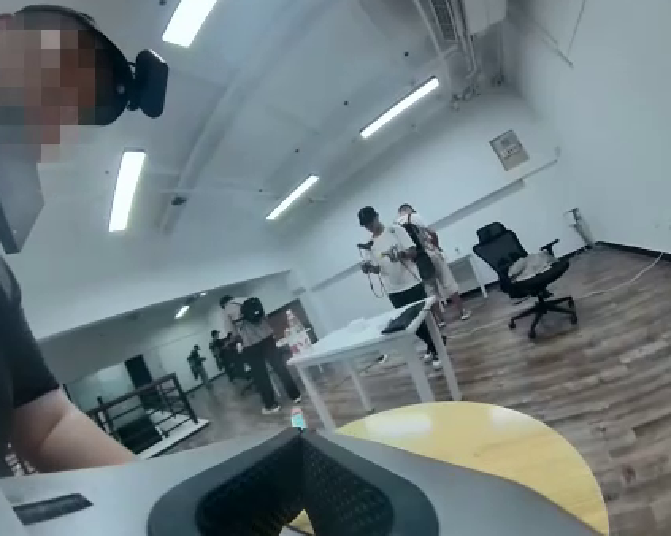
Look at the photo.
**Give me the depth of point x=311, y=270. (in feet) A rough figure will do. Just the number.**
19

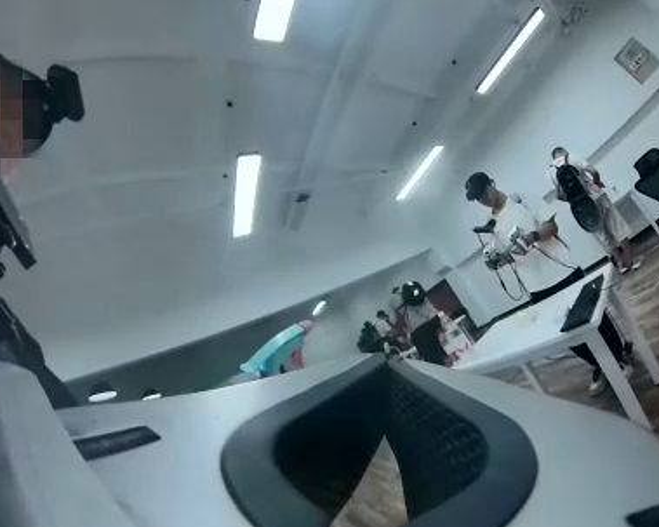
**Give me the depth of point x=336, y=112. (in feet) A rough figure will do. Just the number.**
10

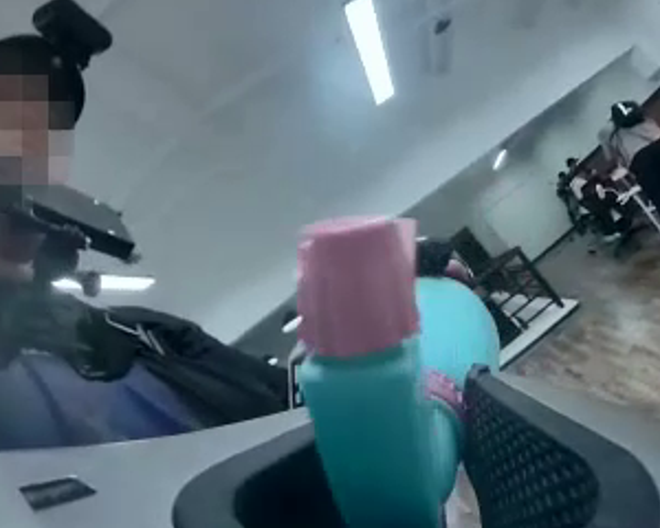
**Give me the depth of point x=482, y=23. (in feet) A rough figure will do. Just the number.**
11

